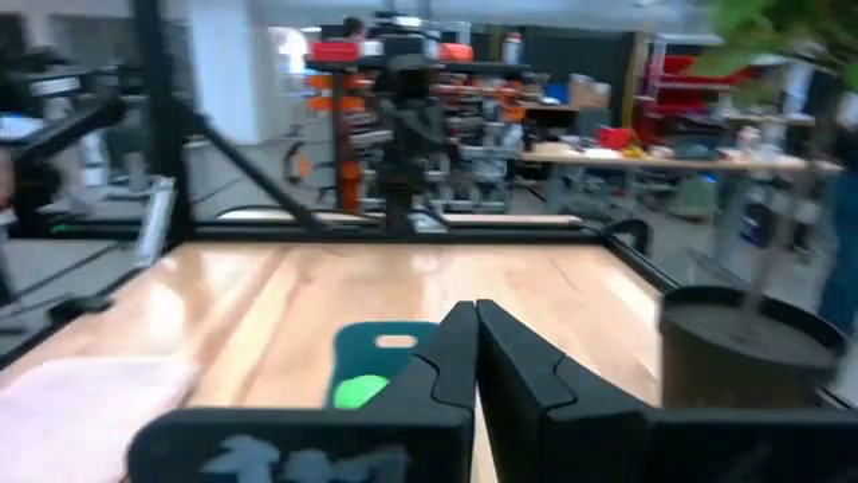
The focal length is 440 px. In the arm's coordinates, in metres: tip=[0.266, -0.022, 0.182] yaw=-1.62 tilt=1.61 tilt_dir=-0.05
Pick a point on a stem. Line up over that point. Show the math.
Stem: pixel (826, 121)
Spot straight below the gripper: below the picture
Error right in the picture ≈ 0.225 m
Error up in the picture ≈ 0.169 m
Picture right, in the arm's axes = (cos(yaw), sin(yaw)) = (cos(-1.62), sin(-1.62)) = (-0.049, -0.999)
Picture up, in the arm's axes = (-sin(yaw), cos(yaw)) = (0.999, -0.049)
Move = error right × picture right + error up × picture up = 0.225 × (-0.049, -0.999) + 0.169 × (0.999, -0.049) = (0.158, -0.233) m
New position = tip + move = (0.266, -0.022) + (0.158, -0.233) = (0.424, -0.255) m
Distance to move = √(0.158² + (-0.233)²) = 0.282 m
Lined up already (within 0.02 m)? 0.282 ≥ 0.02, so no
